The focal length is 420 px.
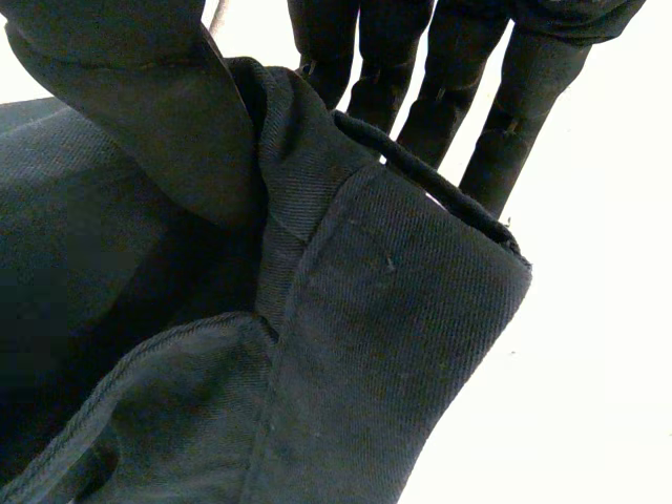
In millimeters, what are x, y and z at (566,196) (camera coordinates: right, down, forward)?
(316, -70, 554)

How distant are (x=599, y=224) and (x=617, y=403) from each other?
23.7 centimetres

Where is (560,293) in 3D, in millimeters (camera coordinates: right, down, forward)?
(312, 62, 564)

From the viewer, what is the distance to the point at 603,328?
1.777 feet

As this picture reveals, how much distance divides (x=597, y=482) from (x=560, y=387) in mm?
124

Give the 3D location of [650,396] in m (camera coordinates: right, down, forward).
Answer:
(0.405, 0.188, 0.521)

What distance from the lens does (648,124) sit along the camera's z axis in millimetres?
508

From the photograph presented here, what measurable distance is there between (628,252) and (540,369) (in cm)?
19.4

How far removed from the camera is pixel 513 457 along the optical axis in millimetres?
511

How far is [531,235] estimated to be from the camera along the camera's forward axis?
1.893ft

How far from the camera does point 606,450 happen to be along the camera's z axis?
0.545 m

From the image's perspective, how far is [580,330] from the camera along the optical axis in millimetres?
554

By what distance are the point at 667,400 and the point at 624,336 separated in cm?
8.8

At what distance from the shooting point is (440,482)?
443 mm

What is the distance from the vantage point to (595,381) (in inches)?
21.59

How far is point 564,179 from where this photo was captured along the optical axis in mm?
554

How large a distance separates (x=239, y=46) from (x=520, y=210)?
0.611 metres

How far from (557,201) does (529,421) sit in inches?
12.37
